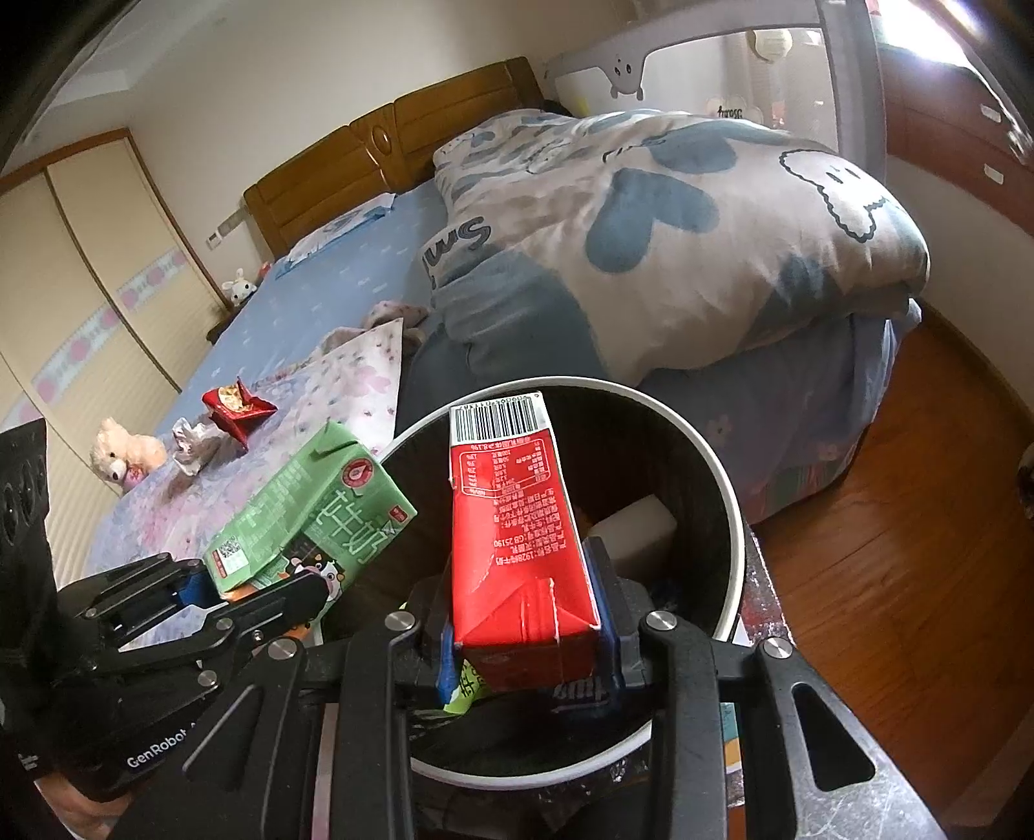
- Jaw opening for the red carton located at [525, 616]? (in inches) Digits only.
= 1.2
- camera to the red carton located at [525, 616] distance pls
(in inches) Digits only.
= 3.1
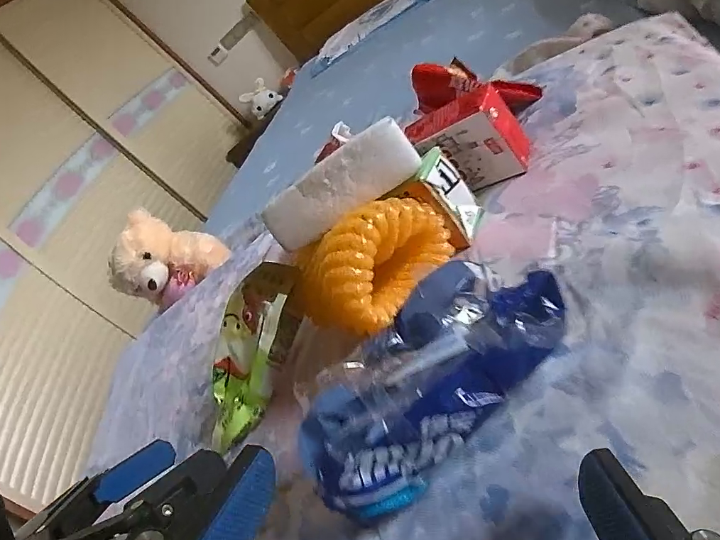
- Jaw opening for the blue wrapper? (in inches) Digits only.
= 1.8
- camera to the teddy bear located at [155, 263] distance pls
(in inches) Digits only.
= 21.1
